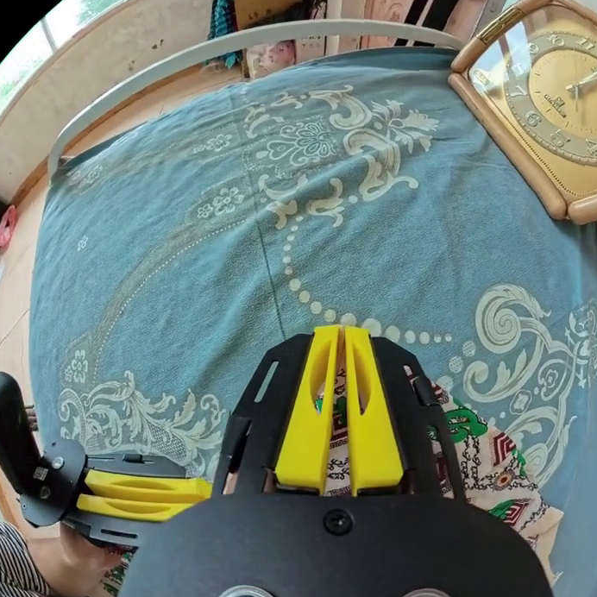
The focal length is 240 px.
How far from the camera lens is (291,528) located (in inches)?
1.47

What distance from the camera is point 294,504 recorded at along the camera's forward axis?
42mm

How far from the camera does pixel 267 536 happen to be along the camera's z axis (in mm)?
36

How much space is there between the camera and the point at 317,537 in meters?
0.035
